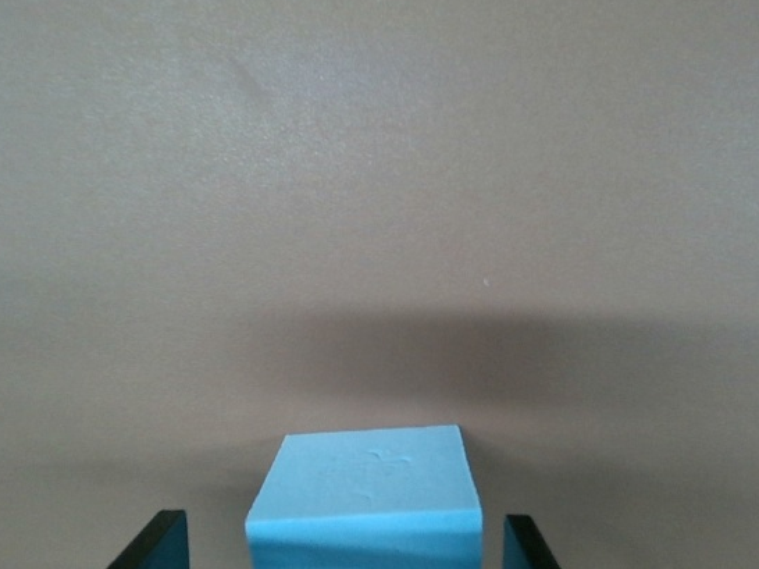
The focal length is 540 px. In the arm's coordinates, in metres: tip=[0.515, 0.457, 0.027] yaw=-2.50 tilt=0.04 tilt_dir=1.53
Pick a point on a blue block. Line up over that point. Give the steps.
Blue block: at (364, 518)
Going straight down, the gripper lands at: (350, 525)
Gap right in the image: about 0.007 m
Gap up in the image: about 0.019 m
Image right, in the arm's axes = (cos(yaw), sin(yaw)) = (cos(-2.50), sin(-2.50)) = (-0.801, -0.598)
Image up, in the arm's axes = (-sin(yaw), cos(yaw)) = (0.598, -0.801)
Move = gap right * image right + gap up * image up = 0.007 * (-0.801, -0.598) + 0.019 * (0.598, -0.801) = (0.006, -0.019) m
Target = tip + move = (0.515, 0.457) + (0.006, -0.019) = (0.521, 0.438) m
Distance to move = sqrt(0.006^2 + (-0.019)^2) = 0.01992 m
Lined up already (within 0.02 m)? 0.01992 < 0.02, so yes
